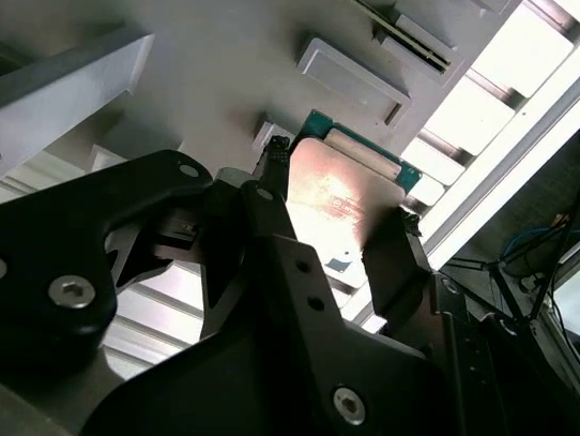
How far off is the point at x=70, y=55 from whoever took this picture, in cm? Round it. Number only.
16
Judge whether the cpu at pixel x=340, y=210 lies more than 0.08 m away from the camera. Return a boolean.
True
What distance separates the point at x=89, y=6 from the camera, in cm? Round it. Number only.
21
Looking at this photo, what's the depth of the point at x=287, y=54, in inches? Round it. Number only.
8
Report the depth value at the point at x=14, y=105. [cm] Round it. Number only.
12
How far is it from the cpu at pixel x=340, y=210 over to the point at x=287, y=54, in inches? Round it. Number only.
4
